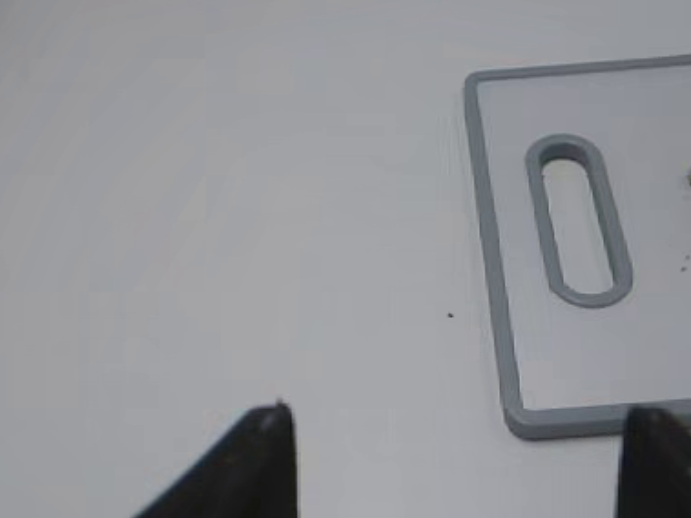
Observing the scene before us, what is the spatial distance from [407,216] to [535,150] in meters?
0.077

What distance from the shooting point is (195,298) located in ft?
1.429

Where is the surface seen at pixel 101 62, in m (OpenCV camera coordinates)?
(-0.146, -0.119, 0.560)

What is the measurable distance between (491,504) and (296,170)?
21.1 cm

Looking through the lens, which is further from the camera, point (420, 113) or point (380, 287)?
point (420, 113)

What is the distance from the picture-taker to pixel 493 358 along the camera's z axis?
1.282 ft

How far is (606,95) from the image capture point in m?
0.480

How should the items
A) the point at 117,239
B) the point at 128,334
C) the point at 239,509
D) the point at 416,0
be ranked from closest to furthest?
the point at 239,509 → the point at 128,334 → the point at 117,239 → the point at 416,0

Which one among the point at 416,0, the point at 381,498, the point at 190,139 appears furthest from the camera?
the point at 416,0

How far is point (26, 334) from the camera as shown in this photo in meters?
0.436

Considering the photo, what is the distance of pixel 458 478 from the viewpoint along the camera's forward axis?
358 mm

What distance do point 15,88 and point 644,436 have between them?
0.520m

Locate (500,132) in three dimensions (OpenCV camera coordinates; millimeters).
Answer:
(83, -68, 474)

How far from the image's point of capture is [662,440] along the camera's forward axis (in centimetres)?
10.2

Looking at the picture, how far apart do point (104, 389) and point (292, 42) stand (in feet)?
0.806

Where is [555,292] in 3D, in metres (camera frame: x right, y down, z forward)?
(0.096, 0.016, 0.402)

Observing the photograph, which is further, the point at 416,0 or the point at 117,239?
the point at 416,0

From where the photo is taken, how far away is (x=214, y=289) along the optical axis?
43.7 cm

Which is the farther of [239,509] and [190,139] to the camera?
[190,139]

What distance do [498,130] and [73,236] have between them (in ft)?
0.741

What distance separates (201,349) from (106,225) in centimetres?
9.9

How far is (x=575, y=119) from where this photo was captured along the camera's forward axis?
1.549 feet

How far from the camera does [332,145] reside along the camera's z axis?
19.27 inches
